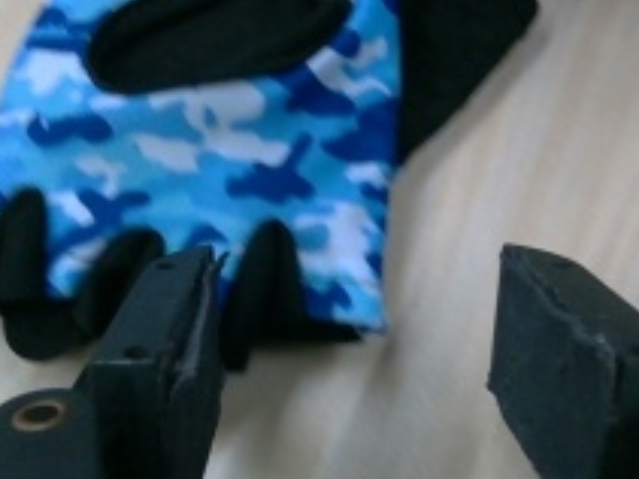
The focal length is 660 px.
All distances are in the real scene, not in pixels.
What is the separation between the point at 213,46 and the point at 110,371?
0.086 meters

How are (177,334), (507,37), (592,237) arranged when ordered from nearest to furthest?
(177,334)
(592,237)
(507,37)

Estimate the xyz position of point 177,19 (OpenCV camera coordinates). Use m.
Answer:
(-0.030, -0.046, 0.138)

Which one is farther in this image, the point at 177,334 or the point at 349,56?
the point at 349,56

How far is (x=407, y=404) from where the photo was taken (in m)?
0.120

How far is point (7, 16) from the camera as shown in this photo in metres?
0.182

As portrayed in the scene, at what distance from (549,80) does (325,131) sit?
6.1 cm

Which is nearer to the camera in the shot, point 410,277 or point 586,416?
point 586,416

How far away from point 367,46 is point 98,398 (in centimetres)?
8.8

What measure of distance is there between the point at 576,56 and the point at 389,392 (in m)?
0.091

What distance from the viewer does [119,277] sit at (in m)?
0.114

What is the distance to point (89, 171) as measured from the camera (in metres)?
0.124

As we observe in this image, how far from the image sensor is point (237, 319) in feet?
0.343

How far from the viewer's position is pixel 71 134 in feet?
0.411

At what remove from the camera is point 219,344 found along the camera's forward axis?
0.324 ft

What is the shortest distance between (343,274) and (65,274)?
0.051 metres

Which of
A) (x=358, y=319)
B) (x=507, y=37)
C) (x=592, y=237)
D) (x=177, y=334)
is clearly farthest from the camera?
(x=507, y=37)

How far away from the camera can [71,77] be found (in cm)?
13.1

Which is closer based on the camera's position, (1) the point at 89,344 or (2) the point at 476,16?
(1) the point at 89,344

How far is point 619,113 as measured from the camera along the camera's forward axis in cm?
14.6

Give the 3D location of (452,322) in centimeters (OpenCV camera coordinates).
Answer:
(2.6, 1.6, 12.7)

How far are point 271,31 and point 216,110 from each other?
0.023 metres

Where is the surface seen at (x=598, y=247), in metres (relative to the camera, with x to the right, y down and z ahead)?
(0.055, 0.002, 0.131)
